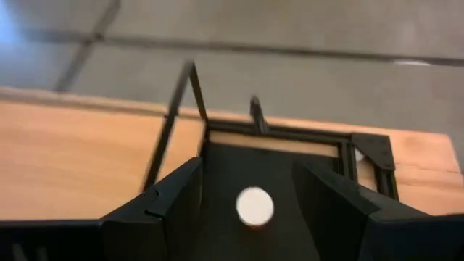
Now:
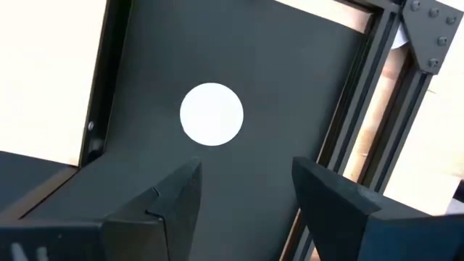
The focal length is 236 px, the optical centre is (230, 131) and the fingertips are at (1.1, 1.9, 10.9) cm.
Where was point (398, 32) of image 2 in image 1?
[356, 152]
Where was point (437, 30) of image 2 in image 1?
[379, 147]
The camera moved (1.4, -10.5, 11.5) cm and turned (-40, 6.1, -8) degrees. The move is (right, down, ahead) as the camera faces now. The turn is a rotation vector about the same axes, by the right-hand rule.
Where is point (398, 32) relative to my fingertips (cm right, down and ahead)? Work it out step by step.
Match in image 1: (356, 152)
Lens distortion: small
Corrected for the turn = (356, 152) rotated by (40, -6.1, 8) degrees = (352, -9)
Disparity in x = 352 − 398 = -46 px
Pixels from centre = 352 − 230 = 122 px
Depth = (focal length × move right − pixels from centre × move ahead) ÷ disparity = (236 × 1.4 − 122 × 11.5) ÷ (-46) = (330.4 − 1403) ÷ (-46) = -1072.6 ÷ (-46) = 23.3 cm
Right of the camera ≈ 16.9 cm
Down from the camera ≈ -9.9 cm
Offset = (right, down, depth) − fingertips = (16.9, -9.9, 23.3) − (1.1, 1.9, 10.9) = (15.8, -11.8, 12.4) cm
If I closed now, would that point be between the fingertips? no
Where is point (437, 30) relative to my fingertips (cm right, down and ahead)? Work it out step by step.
Match in image 1: (379, 147)
Lens distortion: small
Corrected for the turn = (379, 147) rotated by (40, -6.1, 8) degrees = (378, -11)
Disparity in x = 378 − 437 = -59 px
Pixels from centre = 378 − 230 = 148 px
Depth = (focal length × move right − pixels from centre × move ahead) ÷ disparity = (236 × 1.4 − 148 × 11.5) ÷ (-59) = (330.4 − 1702) ÷ (-59) = -1371.6 ÷ (-59) = 23.2 cm
Right of the camera ≈ 20.7 cm
Down from the camera ≈ -10.1 cm
Offset = (right, down, depth) − fingertips = (20.7, -10.1, 23.2) − (1.1, 1.9, 10.9) = (19.6, -12.0, 12.3) cm
If I closed now, would that point be between the fingertips? no
